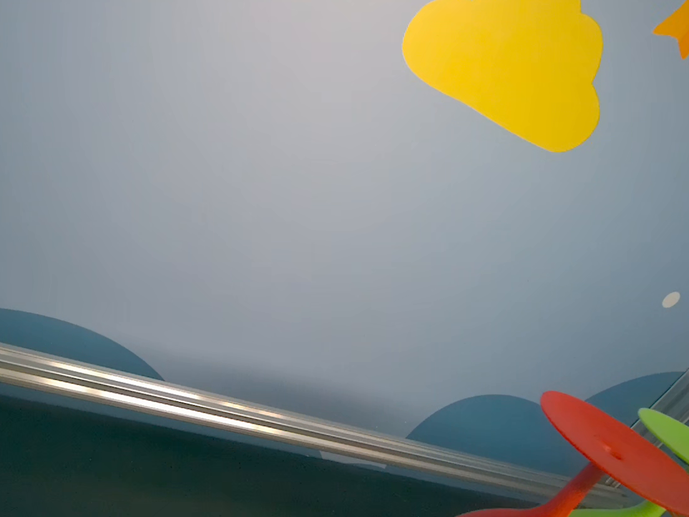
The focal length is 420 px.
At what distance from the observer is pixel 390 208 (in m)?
0.512

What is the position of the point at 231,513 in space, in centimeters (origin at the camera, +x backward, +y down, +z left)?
(-45.4, 28.3, 13.3)

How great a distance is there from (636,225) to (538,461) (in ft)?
1.341

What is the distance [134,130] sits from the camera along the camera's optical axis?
38.1 cm

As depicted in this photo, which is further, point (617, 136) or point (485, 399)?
point (485, 399)

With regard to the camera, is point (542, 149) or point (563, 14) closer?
point (563, 14)

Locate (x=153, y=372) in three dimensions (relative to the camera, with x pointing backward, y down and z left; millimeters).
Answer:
(-483, 134, 242)

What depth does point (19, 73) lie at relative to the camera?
330 millimetres

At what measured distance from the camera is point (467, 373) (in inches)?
26.22

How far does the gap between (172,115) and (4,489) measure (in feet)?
1.252

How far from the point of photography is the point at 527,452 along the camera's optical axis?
31.26 inches

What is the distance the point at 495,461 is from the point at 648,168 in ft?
1.445

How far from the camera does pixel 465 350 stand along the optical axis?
0.645 metres

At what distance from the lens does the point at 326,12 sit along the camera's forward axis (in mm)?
411

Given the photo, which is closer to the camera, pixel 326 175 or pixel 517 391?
pixel 326 175

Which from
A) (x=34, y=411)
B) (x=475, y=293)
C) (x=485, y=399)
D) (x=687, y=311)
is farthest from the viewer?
(x=687, y=311)

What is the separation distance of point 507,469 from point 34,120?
31.87 inches

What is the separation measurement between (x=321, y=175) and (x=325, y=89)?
7.7 centimetres

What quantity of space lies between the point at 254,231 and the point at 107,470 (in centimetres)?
30.3

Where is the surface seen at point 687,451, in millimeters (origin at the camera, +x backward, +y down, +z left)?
(-289, 107, -193)

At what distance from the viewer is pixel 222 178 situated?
0.429 meters

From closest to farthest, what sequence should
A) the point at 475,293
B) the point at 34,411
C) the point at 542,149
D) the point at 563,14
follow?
the point at 34,411, the point at 563,14, the point at 542,149, the point at 475,293

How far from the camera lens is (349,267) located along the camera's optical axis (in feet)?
1.717
